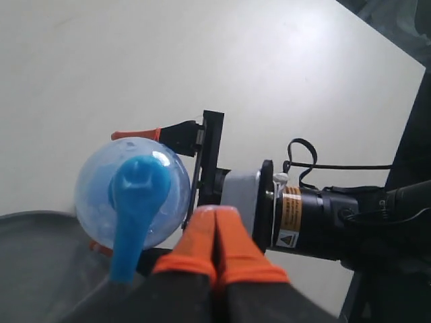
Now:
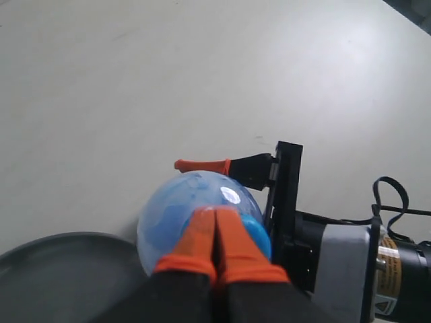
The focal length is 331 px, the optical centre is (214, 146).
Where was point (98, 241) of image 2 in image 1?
[48, 217]
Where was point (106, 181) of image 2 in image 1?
[53, 162]
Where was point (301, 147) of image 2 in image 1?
[222, 114]
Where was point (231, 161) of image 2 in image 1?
[161, 129]
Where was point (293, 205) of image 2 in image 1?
[215, 163]
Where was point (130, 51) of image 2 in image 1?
[72, 39]
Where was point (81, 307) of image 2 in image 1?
[36, 278]
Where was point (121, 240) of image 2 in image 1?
[71, 215]
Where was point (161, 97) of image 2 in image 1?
[105, 82]
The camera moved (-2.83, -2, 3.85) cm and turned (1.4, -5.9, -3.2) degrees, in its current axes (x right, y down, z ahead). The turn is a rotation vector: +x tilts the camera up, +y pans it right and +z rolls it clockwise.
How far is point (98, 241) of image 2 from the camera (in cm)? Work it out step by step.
In image 1: (48, 217)
Lens distortion: small
With the camera's turn undone = (48, 217) rotated by (-1.4, 5.9, 3.2) degrees = (84, 214)
Parallax in y = 214 - 241 = -27 px
Pixels from centre = 214 - 146 = 68 px
Depth = (focal length * move down - pixels from centre * move ahead) / parallax = (331 * (-2) - 68 * 3.85) / (-27) = (-662 - 261.8) / (-27) = -923.8 / (-27) = 34.2 cm
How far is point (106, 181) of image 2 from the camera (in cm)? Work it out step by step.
In image 1: (53, 162)
Lens distortion: small
With the camera's turn undone = (53, 162) rotated by (-1.4, 5.9, 3.2) degrees = (92, 162)
Parallax in y = 162 - 181 = -19 px
Pixels from centre = 162 - 146 = 16 px
Depth = (focal length * move down - pixels from centre * move ahead) / parallax = (331 * (-2) - 16 * 3.85) / (-19) = (-662 - 61.6) / (-19) = -723.6 / (-19) = 38.1 cm
